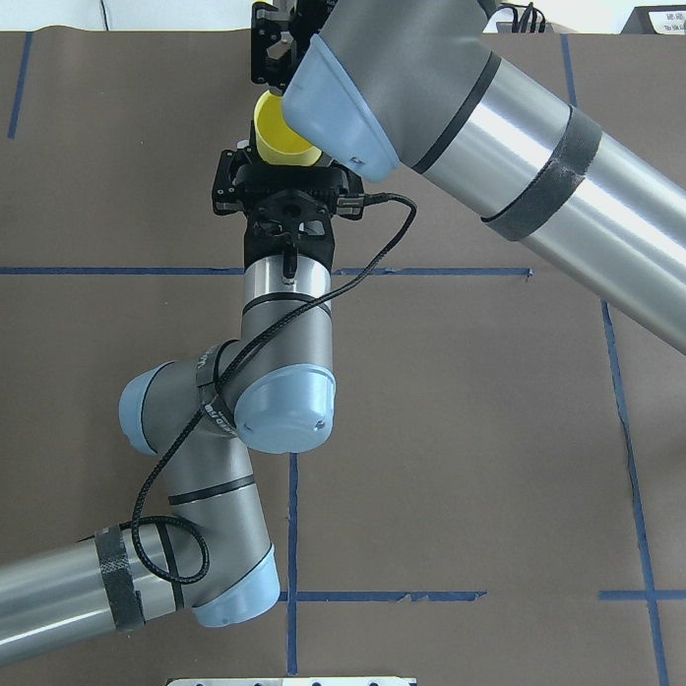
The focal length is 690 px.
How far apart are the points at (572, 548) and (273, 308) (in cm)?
47.9
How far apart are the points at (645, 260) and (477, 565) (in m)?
0.485
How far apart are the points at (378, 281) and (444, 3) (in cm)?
55.4
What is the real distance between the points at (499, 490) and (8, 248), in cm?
69.1
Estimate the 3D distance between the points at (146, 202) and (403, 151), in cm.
62.3
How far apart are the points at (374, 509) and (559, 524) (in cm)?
21.2
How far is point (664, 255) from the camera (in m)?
0.377
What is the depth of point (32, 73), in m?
1.002
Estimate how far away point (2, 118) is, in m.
0.980
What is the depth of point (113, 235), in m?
0.920
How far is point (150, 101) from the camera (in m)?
0.989
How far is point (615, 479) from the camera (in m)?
0.805
